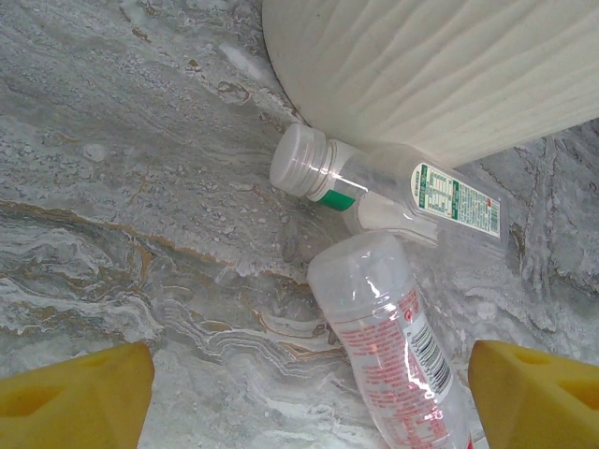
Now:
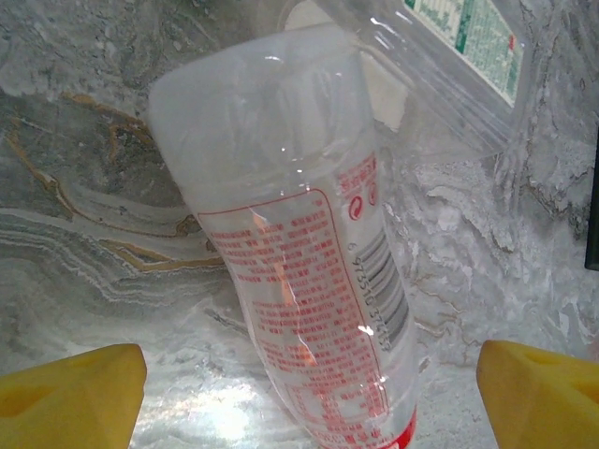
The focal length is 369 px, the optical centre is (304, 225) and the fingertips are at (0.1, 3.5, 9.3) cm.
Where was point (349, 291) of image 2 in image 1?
[411, 357]
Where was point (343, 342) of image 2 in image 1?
[411, 386]
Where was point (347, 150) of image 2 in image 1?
[400, 289]
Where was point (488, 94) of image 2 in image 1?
[480, 235]
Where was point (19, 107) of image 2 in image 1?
[244, 281]
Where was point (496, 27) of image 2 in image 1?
[476, 198]
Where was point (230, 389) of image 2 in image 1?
[348, 433]
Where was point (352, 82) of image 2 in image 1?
[399, 260]
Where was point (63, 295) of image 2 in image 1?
[264, 371]
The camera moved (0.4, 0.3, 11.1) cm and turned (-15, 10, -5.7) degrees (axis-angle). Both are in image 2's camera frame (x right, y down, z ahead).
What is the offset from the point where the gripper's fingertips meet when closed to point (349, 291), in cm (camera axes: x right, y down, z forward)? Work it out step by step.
Match in image 1: (411, 357)
Lens distortion: small, but there's too little parallax to triangulate reliably
Depth ≈ 10.0 cm
Right of the camera = (x − centre x) × depth ÷ focal length = (349 − 304) × 10.0 ÷ 369 = 1.2 cm
Down from the camera = (y − centre y) × depth ÷ focal length = (291 − 225) × 10.0 ÷ 369 = 1.8 cm
Offset = (right, down, depth) − fingertips = (1.2, 1.8, 10.0) − (0.1, 3.5, 9.3) = (1.1, -1.7, 0.7) cm
Would closing now pinch that exact spot? maybe
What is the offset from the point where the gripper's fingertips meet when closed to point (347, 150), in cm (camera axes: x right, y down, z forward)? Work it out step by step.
Match in image 1: (400, 289)
Lens distortion: small
With the camera's turn undone = (400, 289) rotated by (15, -10, 5.7) degrees = (331, 197)
Shift in y = 197 − 150 = 47 px
Pixels from centre = 197 − 225 = -28 px
Depth = (focal length × move down − pixels from centre × move ahead) ÷ shift = (369 × 0.3 − (-28) × 11.1) ÷ 47 = (110.7 − (-310.8)) ÷ 47 = 421.5 ÷ 47 = 9.0 cm
Right of the camera = (x − centre x) × depth ÷ focal length = (347 − 304) × 9.0 ÷ 369 = 1.0 cm
Down from the camera = (y − centre y) × depth ÷ focal length = (150 − 225) × 9.0 ÷ 369 = -1.8 cm
Offset = (right, down, depth) − fingertips = (1.0, -1.8, 9.0) − (0.1, 3.5, 9.3) = (0.9, -5.3, -0.3) cm
Would closing now pinch that exact spot? no
